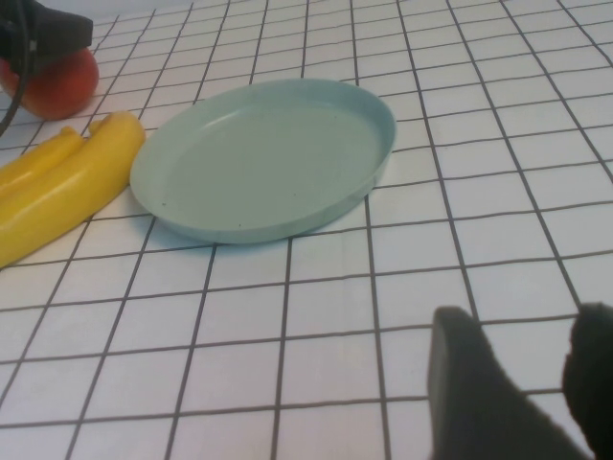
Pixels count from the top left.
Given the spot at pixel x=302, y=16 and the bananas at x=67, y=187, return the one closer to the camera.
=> bananas at x=67, y=187
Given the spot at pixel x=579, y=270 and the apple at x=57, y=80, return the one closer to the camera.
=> spot at pixel x=579, y=270
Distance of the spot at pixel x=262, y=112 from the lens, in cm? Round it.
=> 49
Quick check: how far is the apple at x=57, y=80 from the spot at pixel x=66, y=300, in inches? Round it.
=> 10
